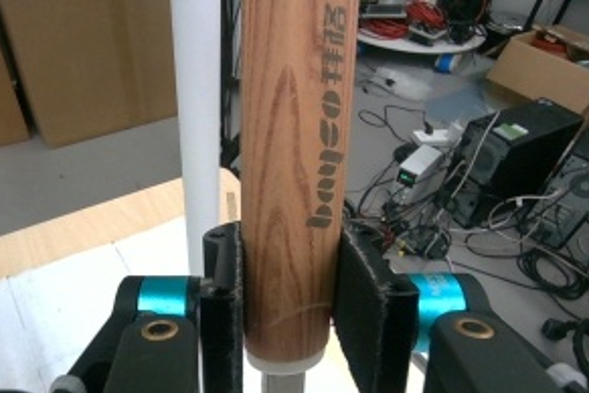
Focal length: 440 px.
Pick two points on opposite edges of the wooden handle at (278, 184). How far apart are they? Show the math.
Physical size ≈ 2.1 cm
Endpoints: (242, 183), (343, 187)
Apparent size = √((343 − 242)² + (187 − 183)²) = 101 px
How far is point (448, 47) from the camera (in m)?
2.351
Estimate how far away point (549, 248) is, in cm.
146.7
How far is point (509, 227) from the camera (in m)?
1.526
